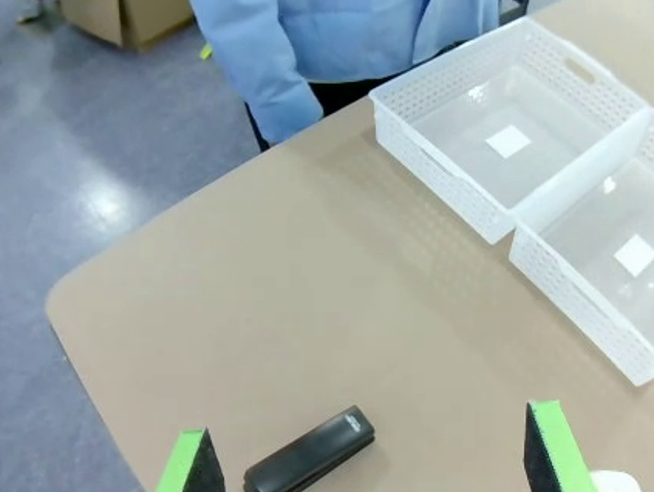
Estimate the camera's range to the stapler at pixel <313, 460>. Give it in centimeters. Roughly is fine. Tell me briefly.
=> Roughly 43 cm from the viewpoint.
Estimate the camera's range to pixel <609, 153>. Give it in centimeters. Roughly is fine. Tell me briefly.
=> Roughly 60 cm from the viewpoint.
Estimate the camera's range to pixel <316, 311>. Give it in centimeters. Roughly is fine. Tell me briefly.
=> Roughly 55 cm from the viewpoint.
Estimate the camera's range to pixel <442, 373>. Give it in centimeters. Roughly is fine. Tell me briefly.
=> Roughly 51 cm from the viewpoint.
Estimate the camera's range to pixel <31, 375>. Give it in centimeters. Roughly is fine. Tell me briefly.
=> Roughly 144 cm from the viewpoint.
